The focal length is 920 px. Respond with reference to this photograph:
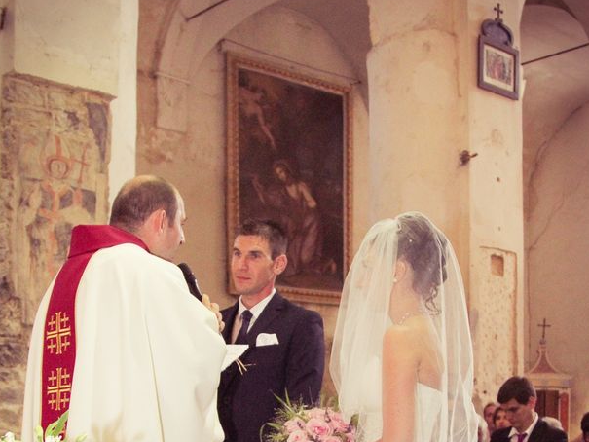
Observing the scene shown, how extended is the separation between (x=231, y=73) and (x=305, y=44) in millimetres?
1720

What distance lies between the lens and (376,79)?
8.92m

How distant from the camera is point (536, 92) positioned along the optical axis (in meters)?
16.6

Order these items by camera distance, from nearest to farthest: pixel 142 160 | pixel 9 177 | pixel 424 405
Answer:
pixel 424 405
pixel 9 177
pixel 142 160

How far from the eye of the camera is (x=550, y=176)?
1714 centimetres

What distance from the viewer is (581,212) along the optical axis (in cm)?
1666

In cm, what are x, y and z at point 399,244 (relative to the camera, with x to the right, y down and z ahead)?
(40, 9, 348)

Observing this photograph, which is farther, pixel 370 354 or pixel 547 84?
pixel 547 84

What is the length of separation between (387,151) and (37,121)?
4676 mm

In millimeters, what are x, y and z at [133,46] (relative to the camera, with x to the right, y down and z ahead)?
(-883, -960, 5054)

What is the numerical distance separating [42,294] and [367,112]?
11.1 m

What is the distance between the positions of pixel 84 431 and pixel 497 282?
6.18m

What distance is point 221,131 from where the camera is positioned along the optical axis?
522 inches

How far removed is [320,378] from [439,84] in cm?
520

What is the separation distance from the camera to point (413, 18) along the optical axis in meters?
8.84

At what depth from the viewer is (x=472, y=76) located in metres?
8.70

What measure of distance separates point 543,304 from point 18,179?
540 inches

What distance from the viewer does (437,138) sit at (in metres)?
8.58

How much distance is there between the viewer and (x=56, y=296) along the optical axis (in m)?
3.44

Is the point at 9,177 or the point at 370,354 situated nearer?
the point at 370,354

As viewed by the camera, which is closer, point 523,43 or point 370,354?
point 370,354

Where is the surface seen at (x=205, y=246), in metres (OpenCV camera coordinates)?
(-1.23, 0.36, 12.76)

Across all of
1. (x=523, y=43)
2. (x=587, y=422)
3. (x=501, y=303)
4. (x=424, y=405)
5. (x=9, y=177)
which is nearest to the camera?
(x=424, y=405)
